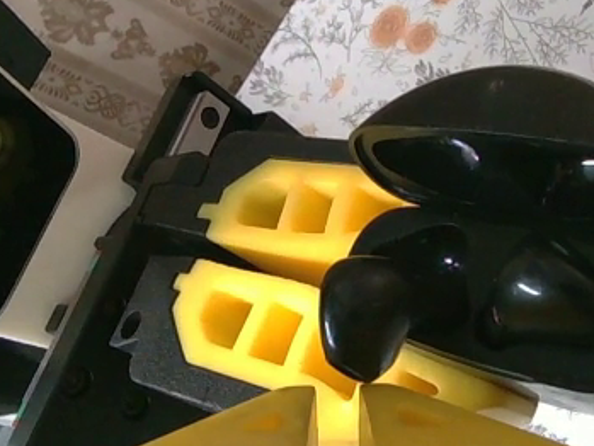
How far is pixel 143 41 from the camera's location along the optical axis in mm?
686

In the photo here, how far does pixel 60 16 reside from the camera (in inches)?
24.93

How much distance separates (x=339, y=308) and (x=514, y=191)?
30mm

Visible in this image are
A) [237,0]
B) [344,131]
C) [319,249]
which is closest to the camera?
[319,249]

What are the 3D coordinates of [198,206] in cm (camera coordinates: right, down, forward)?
(-2.1, -0.4, 14.1)

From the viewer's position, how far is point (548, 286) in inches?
3.22

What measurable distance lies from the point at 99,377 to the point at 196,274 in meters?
0.033

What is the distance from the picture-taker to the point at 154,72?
710 mm

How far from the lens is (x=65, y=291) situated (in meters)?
0.156

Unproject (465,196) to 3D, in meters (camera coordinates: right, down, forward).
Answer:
(0.025, -0.004, 0.099)

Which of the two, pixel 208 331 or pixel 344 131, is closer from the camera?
pixel 208 331

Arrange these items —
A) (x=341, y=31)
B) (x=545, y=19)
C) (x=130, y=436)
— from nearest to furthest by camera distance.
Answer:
(x=130, y=436) < (x=545, y=19) < (x=341, y=31)

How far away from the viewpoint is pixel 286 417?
3.23 inches

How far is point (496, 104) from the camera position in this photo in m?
0.085

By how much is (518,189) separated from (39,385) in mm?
104

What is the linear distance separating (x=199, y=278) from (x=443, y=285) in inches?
2.14

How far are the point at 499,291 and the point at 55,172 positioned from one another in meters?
0.088

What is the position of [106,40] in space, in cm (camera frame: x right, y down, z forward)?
(-19.3, -18.5, 66.7)

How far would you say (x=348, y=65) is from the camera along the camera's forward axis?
0.572 meters

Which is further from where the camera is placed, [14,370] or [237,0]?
[237,0]

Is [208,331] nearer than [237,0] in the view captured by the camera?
Yes

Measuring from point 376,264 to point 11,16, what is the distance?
91 mm

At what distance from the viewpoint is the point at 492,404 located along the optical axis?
10.3cm
